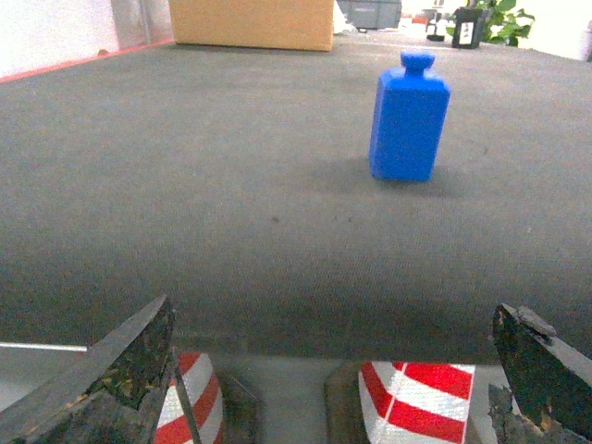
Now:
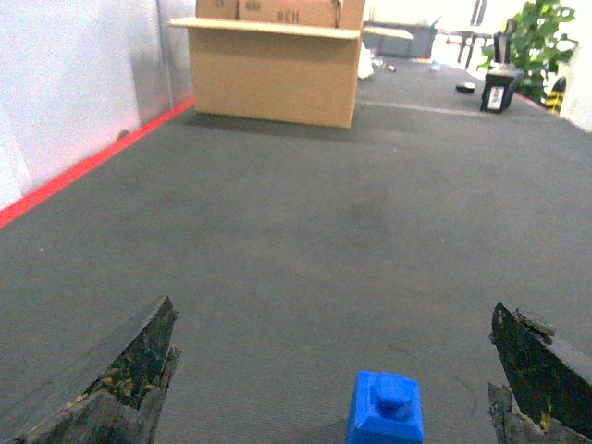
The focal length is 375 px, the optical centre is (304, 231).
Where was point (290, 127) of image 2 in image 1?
[272, 49]
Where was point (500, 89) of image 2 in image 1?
[470, 24]
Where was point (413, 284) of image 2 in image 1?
hidden
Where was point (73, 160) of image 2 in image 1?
[54, 60]
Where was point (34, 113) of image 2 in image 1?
out of view
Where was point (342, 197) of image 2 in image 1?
[332, 75]
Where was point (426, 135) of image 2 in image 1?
hidden
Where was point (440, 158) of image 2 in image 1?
hidden
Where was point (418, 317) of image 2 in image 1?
hidden
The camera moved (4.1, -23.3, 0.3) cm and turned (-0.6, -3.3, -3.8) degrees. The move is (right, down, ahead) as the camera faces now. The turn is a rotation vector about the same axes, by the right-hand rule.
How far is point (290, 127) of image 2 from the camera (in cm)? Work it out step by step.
Same point in image 1: (272, 49)
Lens distortion: small
Corrected for the turn = (272, 49) rotated by (0.6, 3.3, 3.8) degrees = (306, 44)
Parallax in y = 44 − 127 = -83 px
Pixels from centre = 44 − 231 = -187 px
Depth = (focal length × move down − pixels from centre × move ahead) ÷ parallax = (375 × (-23.3) − (-187) × 0.3) ÷ (-83) = (-8737.5 − (-56.1)) ÷ (-83) = -8681.4 ÷ (-83) = 104.6 cm
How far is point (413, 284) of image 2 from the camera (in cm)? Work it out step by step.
Same point in image 1: hidden, so can't triangulate
Depth ≈ 48.5 cm
